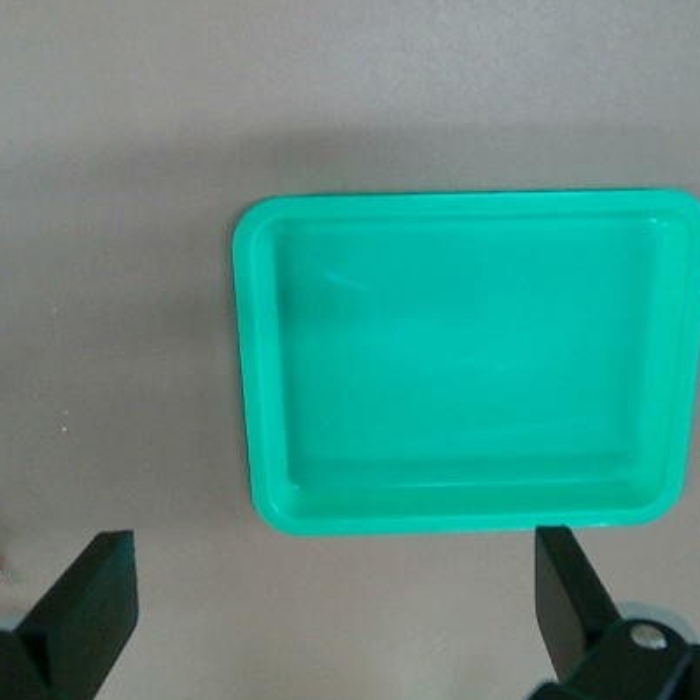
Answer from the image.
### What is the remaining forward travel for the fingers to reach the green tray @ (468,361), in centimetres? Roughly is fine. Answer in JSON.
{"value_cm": 35}

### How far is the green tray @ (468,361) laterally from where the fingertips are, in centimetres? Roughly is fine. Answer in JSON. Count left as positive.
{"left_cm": -8}

